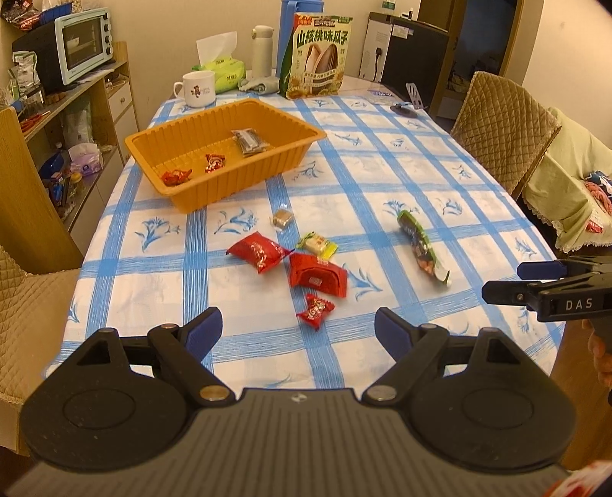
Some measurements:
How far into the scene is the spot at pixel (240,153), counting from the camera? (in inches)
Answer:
19.2 in
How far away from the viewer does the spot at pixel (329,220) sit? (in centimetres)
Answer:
38.9 cm
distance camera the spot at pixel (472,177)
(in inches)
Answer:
21.0 in
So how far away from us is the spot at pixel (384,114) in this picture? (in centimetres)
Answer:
70.4 cm
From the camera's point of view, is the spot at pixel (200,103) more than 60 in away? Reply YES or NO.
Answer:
NO
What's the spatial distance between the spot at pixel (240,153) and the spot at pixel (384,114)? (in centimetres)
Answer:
44.7 cm
